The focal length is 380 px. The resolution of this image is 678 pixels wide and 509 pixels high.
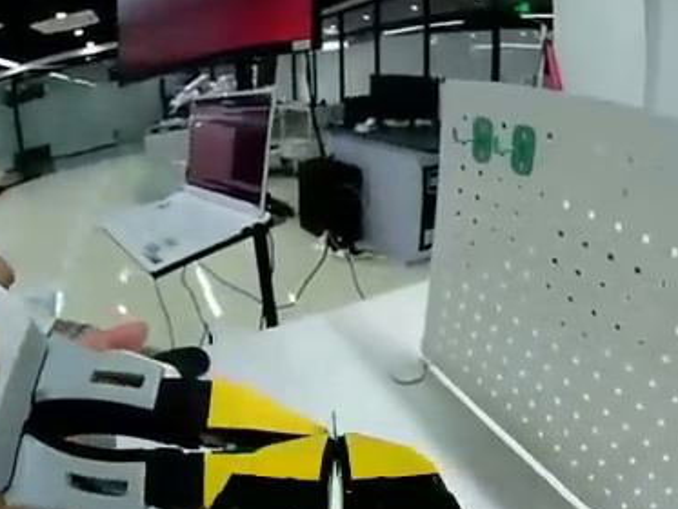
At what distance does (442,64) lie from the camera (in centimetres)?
395.0

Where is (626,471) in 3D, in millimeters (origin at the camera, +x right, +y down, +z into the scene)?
(260, 195, 231)

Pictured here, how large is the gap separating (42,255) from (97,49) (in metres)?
3.63

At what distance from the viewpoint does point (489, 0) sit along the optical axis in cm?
307.6

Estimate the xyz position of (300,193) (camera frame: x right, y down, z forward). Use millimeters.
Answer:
(-292, -468, 2919)

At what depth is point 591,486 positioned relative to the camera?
26.7 cm

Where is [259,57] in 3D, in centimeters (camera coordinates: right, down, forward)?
(-12.5, -31.0, 53.7)

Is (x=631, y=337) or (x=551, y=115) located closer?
(x=631, y=337)

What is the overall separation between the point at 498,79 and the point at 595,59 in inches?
63.13

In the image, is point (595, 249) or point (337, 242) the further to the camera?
point (337, 242)

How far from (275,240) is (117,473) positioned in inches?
112.56

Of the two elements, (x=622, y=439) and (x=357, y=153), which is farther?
(x=357, y=153)

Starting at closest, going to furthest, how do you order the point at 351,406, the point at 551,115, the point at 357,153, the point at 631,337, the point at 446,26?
1. the point at 631,337
2. the point at 551,115
3. the point at 351,406
4. the point at 357,153
5. the point at 446,26

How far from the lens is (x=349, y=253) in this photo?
2.67m

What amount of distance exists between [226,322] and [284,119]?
3.59 meters

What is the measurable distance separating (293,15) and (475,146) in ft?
1.06

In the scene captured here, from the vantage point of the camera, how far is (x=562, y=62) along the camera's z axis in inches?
79.92

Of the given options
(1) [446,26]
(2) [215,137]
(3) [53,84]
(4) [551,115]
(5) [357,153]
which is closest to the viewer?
(4) [551,115]

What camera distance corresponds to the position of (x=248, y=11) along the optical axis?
1.641 ft

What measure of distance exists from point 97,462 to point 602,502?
0.41m

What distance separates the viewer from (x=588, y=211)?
0.25 metres

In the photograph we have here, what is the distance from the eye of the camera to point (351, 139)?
2627mm

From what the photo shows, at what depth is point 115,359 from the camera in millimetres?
139
